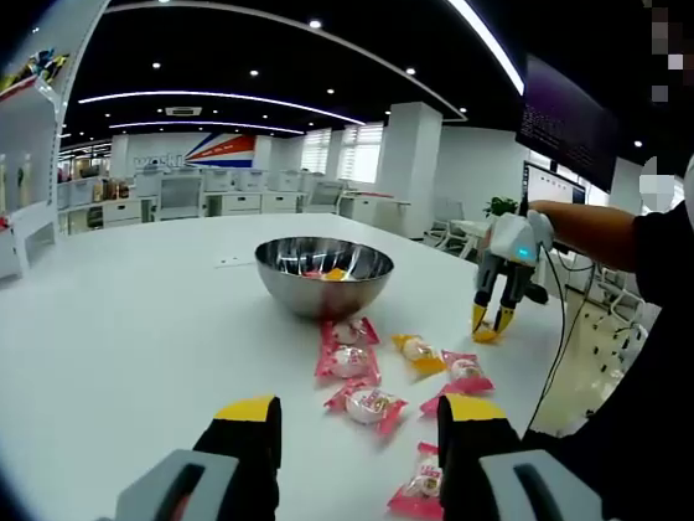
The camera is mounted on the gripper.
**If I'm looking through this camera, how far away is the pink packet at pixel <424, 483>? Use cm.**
Looks like 13 centimetres.

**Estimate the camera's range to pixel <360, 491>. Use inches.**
Its depth is about 5 inches.

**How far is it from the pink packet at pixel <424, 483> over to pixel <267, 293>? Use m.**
Around 0.37 metres, point to point.

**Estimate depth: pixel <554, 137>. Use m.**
Roughly 0.61 metres.

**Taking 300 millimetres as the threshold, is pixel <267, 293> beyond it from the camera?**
yep

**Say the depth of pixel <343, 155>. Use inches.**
230 inches.

